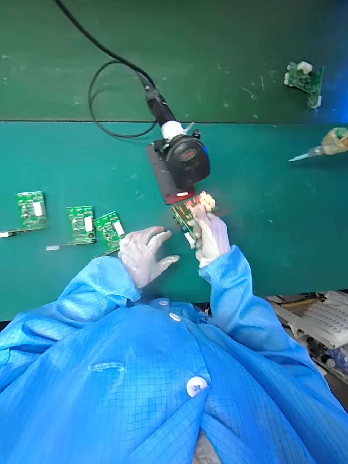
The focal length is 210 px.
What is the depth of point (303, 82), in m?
0.556
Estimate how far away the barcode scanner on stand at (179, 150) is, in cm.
43.0
